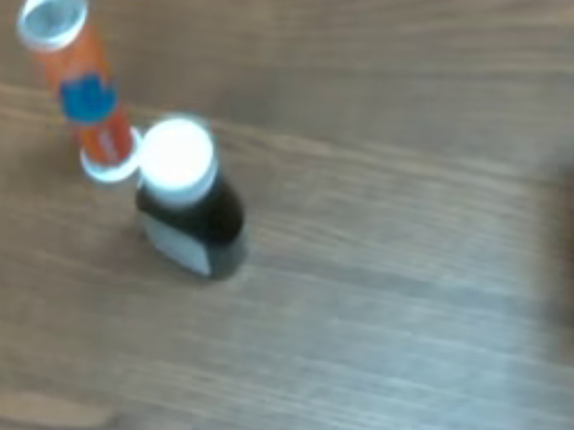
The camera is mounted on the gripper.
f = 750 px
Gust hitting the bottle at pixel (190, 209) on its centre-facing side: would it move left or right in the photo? left
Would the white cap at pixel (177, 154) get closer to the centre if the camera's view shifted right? no
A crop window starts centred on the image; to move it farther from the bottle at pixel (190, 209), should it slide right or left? right
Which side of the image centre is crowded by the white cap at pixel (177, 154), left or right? left
